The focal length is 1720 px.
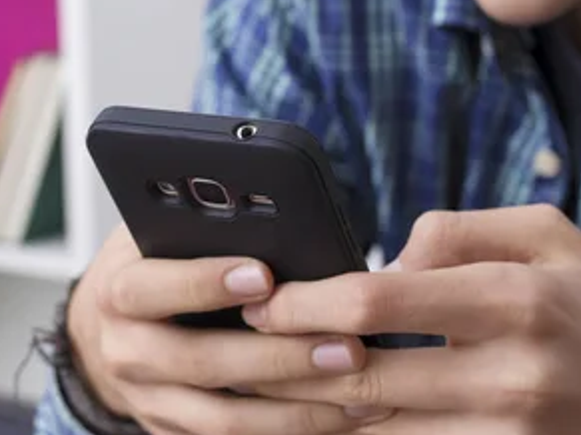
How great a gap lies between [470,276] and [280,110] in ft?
1.33

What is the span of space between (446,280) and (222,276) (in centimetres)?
11

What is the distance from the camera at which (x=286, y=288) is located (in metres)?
0.81

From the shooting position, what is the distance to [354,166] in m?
1.18

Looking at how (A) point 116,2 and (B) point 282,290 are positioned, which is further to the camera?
(A) point 116,2

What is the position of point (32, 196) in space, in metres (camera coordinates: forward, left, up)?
(1.69, 0.25, 0.02)

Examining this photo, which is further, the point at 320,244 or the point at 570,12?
the point at 570,12

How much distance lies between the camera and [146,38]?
62.3 inches

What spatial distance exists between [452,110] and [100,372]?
1.04 ft

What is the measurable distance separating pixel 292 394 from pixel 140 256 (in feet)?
0.36

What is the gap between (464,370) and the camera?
0.79 meters

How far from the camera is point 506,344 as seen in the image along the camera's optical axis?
2.57 ft

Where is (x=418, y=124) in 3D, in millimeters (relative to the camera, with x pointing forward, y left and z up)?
(1161, -86, 62)

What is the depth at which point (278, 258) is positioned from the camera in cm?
81

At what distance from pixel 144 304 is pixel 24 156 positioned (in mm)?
877

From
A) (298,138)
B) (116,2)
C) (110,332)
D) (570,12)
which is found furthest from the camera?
(116,2)

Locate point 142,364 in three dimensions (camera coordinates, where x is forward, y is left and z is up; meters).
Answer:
(0.88, 0.08, -0.08)

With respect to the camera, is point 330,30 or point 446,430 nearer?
point 446,430

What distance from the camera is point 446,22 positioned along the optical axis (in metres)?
1.11

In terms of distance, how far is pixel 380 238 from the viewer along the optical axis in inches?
47.1

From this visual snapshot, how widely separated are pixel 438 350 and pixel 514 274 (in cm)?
5

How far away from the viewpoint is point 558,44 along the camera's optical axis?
3.71 feet

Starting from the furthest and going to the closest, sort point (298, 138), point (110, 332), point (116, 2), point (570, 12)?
1. point (116, 2)
2. point (570, 12)
3. point (110, 332)
4. point (298, 138)
